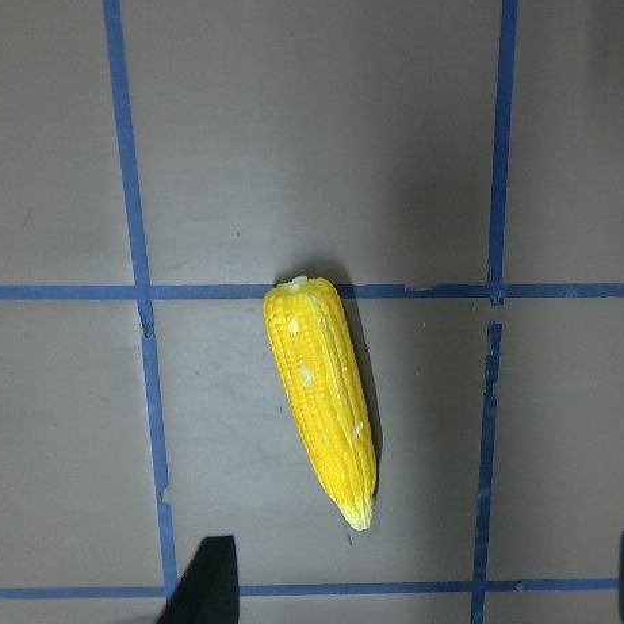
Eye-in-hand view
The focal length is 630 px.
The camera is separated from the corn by 37.7 centimetres.
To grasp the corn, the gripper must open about 4.7 centimetres.
